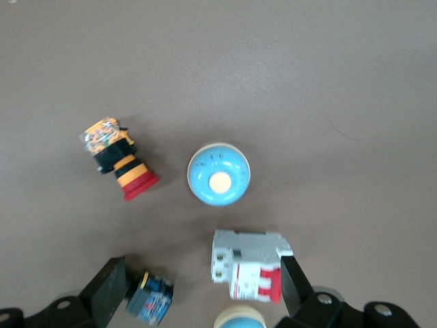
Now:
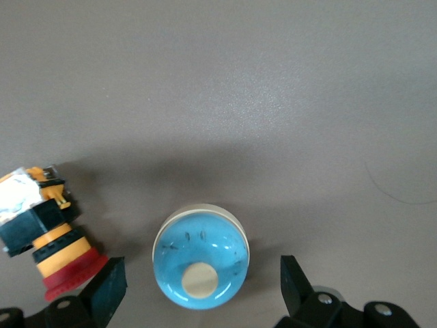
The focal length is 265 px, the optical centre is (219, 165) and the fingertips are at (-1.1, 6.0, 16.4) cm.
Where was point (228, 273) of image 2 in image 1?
[237, 179]
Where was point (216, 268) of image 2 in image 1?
[229, 175]
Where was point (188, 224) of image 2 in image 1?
[211, 151]
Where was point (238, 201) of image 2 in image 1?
[242, 140]
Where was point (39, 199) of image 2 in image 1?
[117, 138]
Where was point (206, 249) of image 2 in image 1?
[223, 164]
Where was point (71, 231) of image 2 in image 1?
[135, 159]
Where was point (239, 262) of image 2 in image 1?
[243, 172]
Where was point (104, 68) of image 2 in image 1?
[151, 51]
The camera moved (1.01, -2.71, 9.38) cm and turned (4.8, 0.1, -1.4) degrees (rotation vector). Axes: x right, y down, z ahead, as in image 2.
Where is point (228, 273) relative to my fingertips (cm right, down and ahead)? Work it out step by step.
Same point in image 1: (237, 179)
Lens distortion: small
With the camera's turn undone = (237, 179) rotated by (-4.8, -0.1, 1.4) degrees = (236, 202)
Shift in y = 202 − 273 = -71 px
Pixels from centre = 202 − 165 = 37 px
Depth = (focal length × move down − pixels from centre × move ahead) ÷ shift = (265 × (-2.71) − 37 × 9.38) ÷ (-71) = (-718.15 − 347.06) ÷ (-71) = -1065.21 ÷ (-71) = 15.0 cm
Right of the camera = (x − centre x) × depth ÷ focal length = (228 − 219) × 15.0 ÷ 265 = 0.5 cm
Down from the camera = (y − centre y) × depth ÷ focal length = (273 − 165) × 15.0 ÷ 265 = 6.1 cm
Offset = (right, down, depth) − fingertips = (0.5, 6.1, 15.0) − (-1.1, 6.0, 16.4) = (1.6, 0.1, -1.4) cm
Between the fingers? yes
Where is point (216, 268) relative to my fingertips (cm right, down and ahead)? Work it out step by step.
Same point in image 1: (229, 175)
Lens distortion: small
With the camera's turn undone = (229, 175) rotated by (-4.8, -0.1, 1.4) degrees = (228, 198)
Shift in y = 198 − 268 = -70 px
Pixels from centre = 198 − 165 = 33 px
Depth = (focal length × move down − pixels from centre × move ahead) ÷ shift = (265 × (-2.71) − 33 × 9.38) ÷ (-70) = (-718.15 − 309.54) ÷ (-70) = -1027.69 ÷ (-70) = 14.7 cm
Right of the camera = (x − centre x) × depth ÷ focal length = (216 − 219) × 14.7 ÷ 265 = -0.2 cm
Down from the camera = (y − centre y) × depth ÷ focal length = (268 − 165) × 14.7 ÷ 265 = 5.7 cm
Offset = (right, down, depth) − fingertips = (-0.2, 5.7, 14.7) − (-1.1, 6.0, 16.4) = (0.9, -0.3, -1.7) cm
Between the fingers? yes
